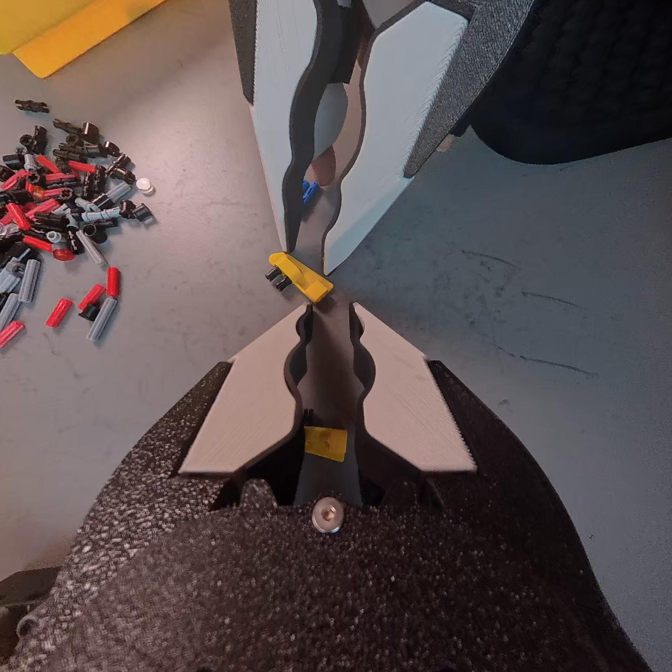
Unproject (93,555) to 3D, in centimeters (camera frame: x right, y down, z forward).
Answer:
(-4.3, 3.9, 5.0)

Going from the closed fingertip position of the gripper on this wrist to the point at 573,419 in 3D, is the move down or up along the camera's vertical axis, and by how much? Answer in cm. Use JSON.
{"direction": "down", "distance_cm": 5.8}

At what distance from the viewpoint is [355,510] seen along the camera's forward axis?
0.053 metres

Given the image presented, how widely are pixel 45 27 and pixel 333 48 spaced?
0.582 feet

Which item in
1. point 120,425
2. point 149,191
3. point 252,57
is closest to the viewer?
point 252,57

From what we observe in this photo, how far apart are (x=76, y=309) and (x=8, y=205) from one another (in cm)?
6.8

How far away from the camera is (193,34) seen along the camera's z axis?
0.189 m

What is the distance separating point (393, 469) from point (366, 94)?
116 millimetres

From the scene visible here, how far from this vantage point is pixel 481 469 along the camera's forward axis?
0.210 ft

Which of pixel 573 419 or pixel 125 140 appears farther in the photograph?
pixel 125 140

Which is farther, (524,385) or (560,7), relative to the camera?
(560,7)

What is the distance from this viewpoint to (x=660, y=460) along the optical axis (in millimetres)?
145

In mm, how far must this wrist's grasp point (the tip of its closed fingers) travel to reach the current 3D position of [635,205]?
196

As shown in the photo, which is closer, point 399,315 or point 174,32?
point 399,315

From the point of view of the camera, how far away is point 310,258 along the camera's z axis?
16.2 cm

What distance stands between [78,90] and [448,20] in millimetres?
228

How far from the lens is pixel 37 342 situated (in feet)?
0.486

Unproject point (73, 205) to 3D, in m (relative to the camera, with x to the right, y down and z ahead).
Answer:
(-0.150, -0.074, 0.161)

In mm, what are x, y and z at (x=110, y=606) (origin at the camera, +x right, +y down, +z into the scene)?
(-33, 40, 41)

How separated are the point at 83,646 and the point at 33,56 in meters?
0.281

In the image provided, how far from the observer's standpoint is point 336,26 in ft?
0.312

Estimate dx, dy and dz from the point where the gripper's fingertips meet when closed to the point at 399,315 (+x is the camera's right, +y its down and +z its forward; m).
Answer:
(0.035, 0.003, 0.004)

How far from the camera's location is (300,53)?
96mm

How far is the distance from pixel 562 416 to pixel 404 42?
175 millimetres

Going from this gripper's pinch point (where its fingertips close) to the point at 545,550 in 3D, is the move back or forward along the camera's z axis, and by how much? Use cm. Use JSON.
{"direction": "back", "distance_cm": 10.2}

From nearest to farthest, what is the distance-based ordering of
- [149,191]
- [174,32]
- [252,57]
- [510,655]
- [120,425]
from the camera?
[510,655] < [252,57] < [120,425] < [149,191] < [174,32]

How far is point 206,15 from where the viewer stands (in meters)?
0.192
